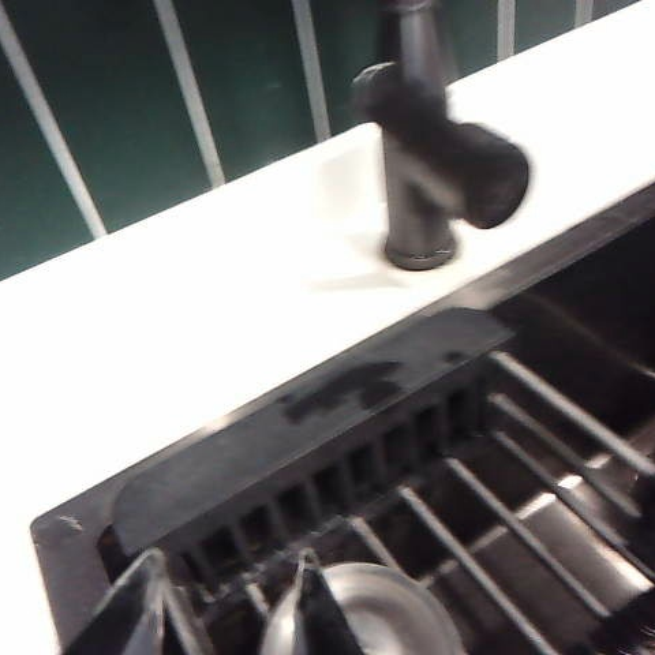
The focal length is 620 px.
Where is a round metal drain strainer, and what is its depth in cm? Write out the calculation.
Pixel: (373, 614)
Opposite edges: (277, 607), (442, 607)
Apparent size = 442 − 277 = 165 px
Physical size ≈ 7.5 cm
Distance = focal length × physical size ÷ apparent size = 620 × 7.5 ÷ 165 = 28.2 cm
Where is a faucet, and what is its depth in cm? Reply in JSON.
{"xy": [420, 150], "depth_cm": 28.2}
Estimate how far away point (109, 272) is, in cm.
35.8
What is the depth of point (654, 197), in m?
0.379
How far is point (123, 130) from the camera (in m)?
0.335
